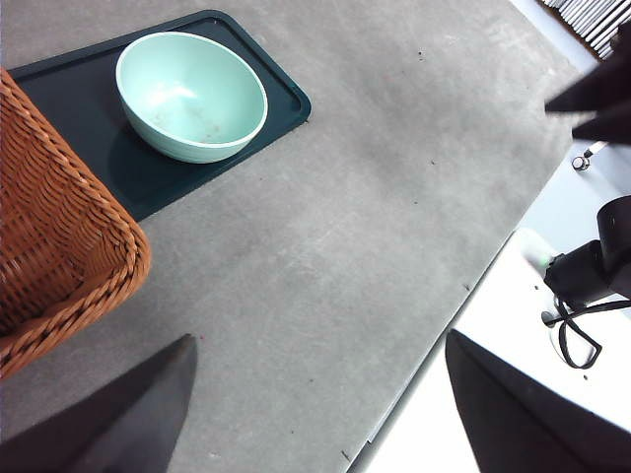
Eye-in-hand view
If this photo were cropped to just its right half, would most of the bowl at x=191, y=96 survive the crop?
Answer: no
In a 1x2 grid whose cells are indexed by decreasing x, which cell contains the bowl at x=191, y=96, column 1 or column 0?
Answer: column 1
